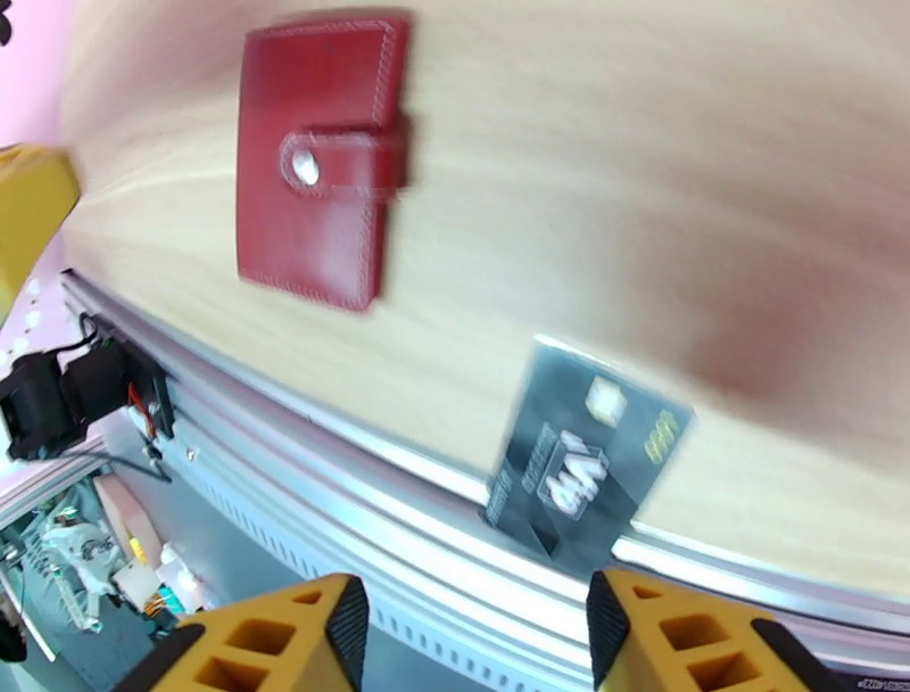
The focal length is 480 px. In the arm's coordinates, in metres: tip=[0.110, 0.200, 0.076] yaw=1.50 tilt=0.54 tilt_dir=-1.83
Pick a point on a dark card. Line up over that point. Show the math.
Dark card: at (592, 441)
Spot straight below the gripper: (595, 437)
Gap right in the picture: about -0.001 m
Gap up in the picture: about -0.002 m
Picture right, in the arm's axes = (cos(yaw), sin(yaw)) = (cos(1.50), sin(1.50)) = (0.071, 0.997)
Picture up, in the arm's axes = (-sin(yaw), cos(yaw)) = (-0.997, 0.071)
Move = gap right * picture right + gap up * picture up = -0.001 * (0.071, 0.997) + (-0.002) * (-0.997, 0.071) = (0.002, -0.001) m
New position = tip + move = (0.110, 0.200) + (0.002, -0.001) = (0.112, 0.199) m
Distance to move = sqrt(0.002^2 + (-0.001)^2) = 0.002 m
Lined up before the move (within 0.02 m)? 0.002 < 0.02, so yes
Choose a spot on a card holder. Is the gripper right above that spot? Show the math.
Card holder: at (320, 128)
Spot straight below the gripper: (595, 437)
Gap right in the picture: about -0.092 m
Gap up in the picture: about 0.098 m
Picture right, in the arm's axes = (cos(yaw), sin(yaw)) = (cos(1.50), sin(1.50)) = (0.071, 0.997)
Picture up, in the arm's axes = (-sin(yaw), cos(yaw)) = (-0.997, 0.071)
Move = gap right * picture right + gap up * picture up = -0.092 * (0.071, 0.997) + 0.098 * (-0.997, 0.071) = (-0.104, -0.085) m
New position = tip + move = (0.110, 0.200) + (-0.104, -0.085) = (0.006, 0.115) m
Distance to move = sqrt((-0.104)^2 + (-0.085)^2) = 0.134 m
Lined up (within 0.02 m)? 0.134 >= 0.02, so no
